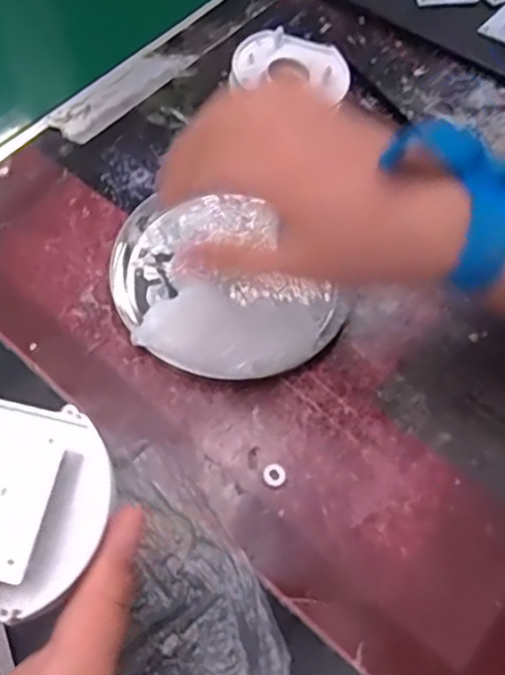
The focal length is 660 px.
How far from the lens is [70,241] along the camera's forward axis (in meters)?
0.366

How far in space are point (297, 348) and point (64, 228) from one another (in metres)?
0.154

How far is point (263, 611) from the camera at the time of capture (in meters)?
0.283

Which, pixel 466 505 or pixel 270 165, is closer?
pixel 270 165

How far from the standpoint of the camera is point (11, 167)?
1.277ft

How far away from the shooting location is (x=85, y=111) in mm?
413

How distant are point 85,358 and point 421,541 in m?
0.181

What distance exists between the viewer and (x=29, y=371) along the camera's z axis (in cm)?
32.8

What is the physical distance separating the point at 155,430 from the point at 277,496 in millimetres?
65

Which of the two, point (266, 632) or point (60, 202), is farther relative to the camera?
point (60, 202)

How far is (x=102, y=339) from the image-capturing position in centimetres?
34.0

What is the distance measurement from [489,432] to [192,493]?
14.5cm

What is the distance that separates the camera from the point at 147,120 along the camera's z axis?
413 mm

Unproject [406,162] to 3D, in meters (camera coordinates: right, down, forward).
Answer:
(0.058, -0.067, 0.253)

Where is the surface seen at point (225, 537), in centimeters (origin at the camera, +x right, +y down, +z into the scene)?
(-1.3, 8.8, 29.8)

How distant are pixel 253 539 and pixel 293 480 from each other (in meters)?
0.033

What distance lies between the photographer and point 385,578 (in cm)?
29.8

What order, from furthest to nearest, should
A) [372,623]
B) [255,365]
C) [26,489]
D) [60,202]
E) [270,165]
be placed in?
[60,202], [255,365], [372,623], [270,165], [26,489]

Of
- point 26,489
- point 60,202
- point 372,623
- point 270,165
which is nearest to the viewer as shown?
point 26,489

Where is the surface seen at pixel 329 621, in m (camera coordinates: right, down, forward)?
(0.031, 0.117, 0.289)

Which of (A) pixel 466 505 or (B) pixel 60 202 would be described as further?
(B) pixel 60 202

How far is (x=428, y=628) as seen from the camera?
0.290 meters

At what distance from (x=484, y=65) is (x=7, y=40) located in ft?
2.384
